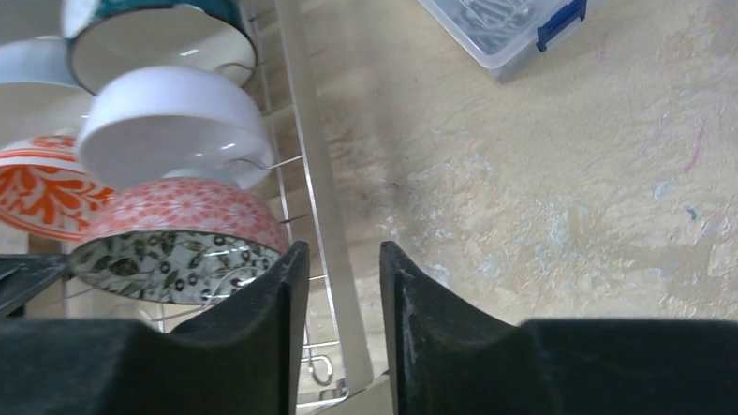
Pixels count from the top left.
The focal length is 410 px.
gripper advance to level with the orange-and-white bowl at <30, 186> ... 102 mm
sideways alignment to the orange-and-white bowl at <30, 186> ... Left: 217 mm
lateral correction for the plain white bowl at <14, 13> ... Left: 232 mm
